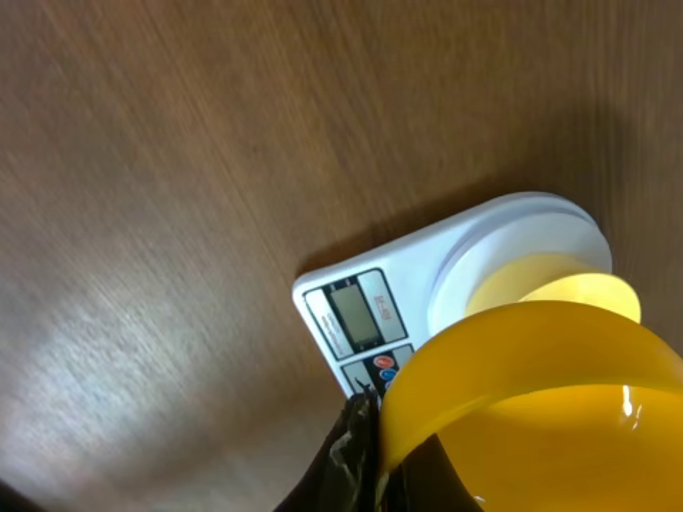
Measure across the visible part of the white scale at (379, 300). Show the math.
Real size ~ 20.7 cm
Edge pixels: (319, 347), (579, 207)
Apparent size = sqrt((579 - 319)**2 + (347 - 207)**2) = 295 px
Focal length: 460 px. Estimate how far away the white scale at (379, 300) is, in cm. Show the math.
Depth = focal length * real size / apparent size = 460 * 20.7 / 295 = 32.3 cm
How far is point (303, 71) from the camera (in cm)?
25.1
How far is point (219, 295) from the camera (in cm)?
30.4
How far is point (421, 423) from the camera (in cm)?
7.4
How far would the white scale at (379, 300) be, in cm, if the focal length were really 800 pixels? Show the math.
Depth = focal length * real size / apparent size = 800 * 20.7 / 295 = 56.1 cm
